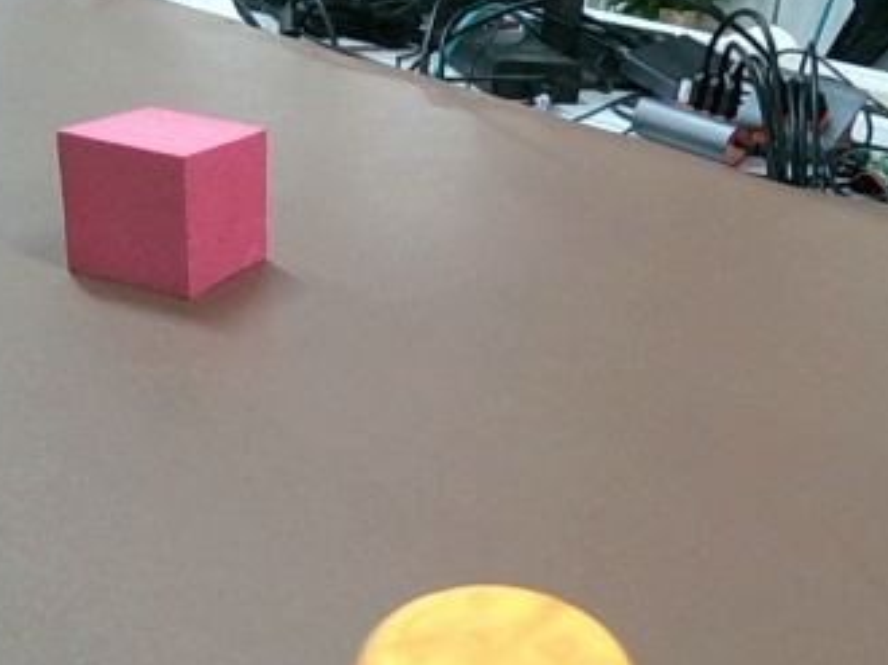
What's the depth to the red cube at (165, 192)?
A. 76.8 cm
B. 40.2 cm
B
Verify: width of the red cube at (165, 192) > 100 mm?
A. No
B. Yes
A
